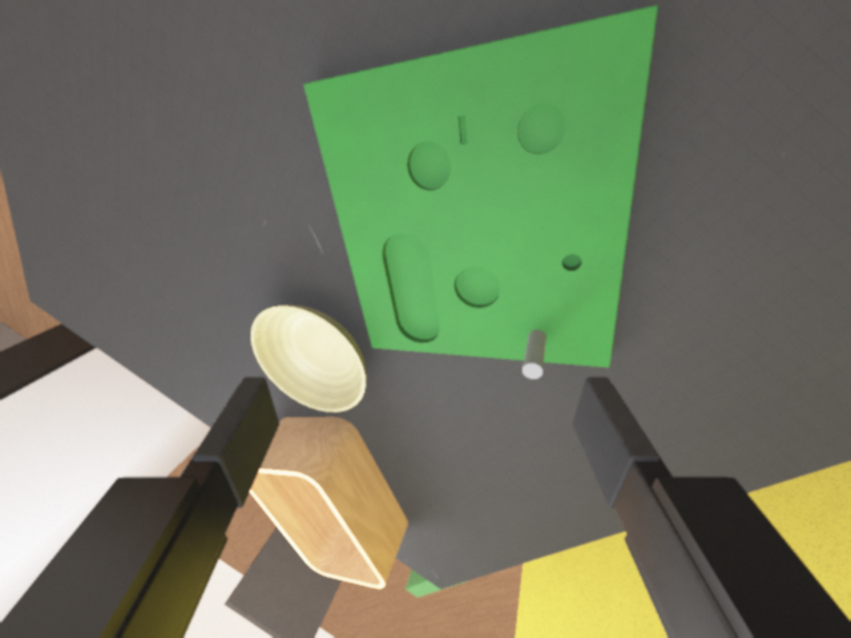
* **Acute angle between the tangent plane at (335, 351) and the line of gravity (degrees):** 90
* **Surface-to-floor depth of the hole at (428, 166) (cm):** 0.5
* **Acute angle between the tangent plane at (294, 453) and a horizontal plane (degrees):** 90
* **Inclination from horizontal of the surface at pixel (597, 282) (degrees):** 0
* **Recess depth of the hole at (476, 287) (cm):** 0.5
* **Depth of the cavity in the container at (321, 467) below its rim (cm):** 7.1
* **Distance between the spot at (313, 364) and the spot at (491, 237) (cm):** 23.9
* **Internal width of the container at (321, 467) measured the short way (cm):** 11.1
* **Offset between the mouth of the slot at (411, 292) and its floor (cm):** 0.6
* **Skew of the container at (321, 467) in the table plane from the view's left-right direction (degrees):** 70
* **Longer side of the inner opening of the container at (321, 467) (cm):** 20.0
